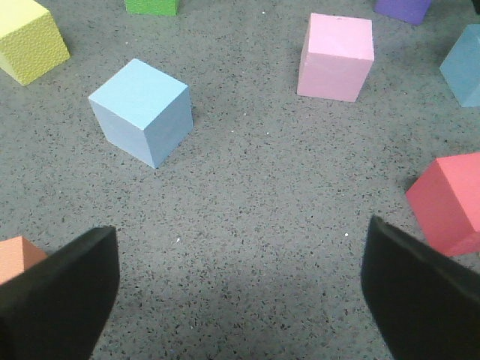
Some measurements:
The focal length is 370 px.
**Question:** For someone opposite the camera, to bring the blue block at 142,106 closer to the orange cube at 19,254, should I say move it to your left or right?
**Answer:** right

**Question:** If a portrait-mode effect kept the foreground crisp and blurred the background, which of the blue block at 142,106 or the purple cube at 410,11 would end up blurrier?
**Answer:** the purple cube

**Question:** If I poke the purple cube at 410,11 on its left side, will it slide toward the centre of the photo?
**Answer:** no

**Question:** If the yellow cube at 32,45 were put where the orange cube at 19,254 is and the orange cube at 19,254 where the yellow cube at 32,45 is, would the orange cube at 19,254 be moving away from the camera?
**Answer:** yes

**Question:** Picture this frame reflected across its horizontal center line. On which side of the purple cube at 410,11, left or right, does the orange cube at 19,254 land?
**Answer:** left

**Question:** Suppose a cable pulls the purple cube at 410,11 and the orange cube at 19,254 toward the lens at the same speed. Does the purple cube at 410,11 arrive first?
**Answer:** no

